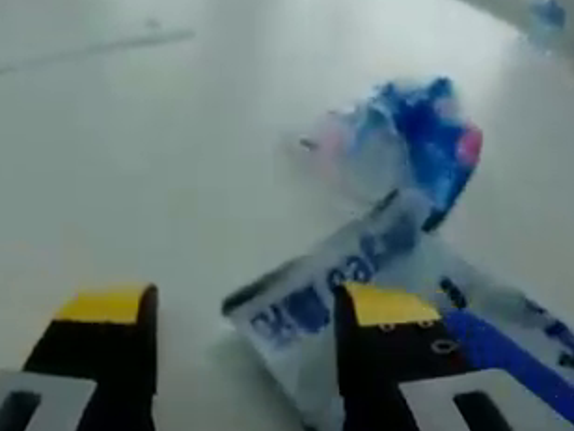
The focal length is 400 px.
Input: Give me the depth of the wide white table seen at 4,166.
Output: 15 cm
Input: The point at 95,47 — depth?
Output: 26 cm
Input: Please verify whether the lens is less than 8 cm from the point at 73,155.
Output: No
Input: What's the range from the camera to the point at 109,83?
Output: 23 cm
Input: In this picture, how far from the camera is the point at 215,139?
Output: 22 cm
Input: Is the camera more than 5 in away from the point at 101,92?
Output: Yes
